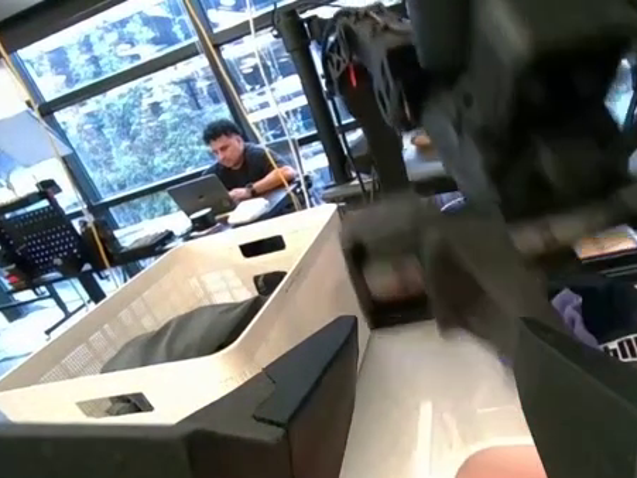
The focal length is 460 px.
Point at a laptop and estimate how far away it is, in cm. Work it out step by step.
Position in the image: (201, 193)
Opposite edges: (179, 206), (226, 190)
Apparent size = sqrt((226 - 179)**2 + (206 - 190)**2) = 50 px
True size ~ 26.3 cm
Depth = focal length * true size / apparent size = 460 * 26.3 / 50 = 242.0 cm
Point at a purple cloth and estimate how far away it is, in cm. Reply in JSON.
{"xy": [568, 301], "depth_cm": 52.0}
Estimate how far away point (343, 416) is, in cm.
9.0
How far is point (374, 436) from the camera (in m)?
0.550
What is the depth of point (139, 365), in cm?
42.6
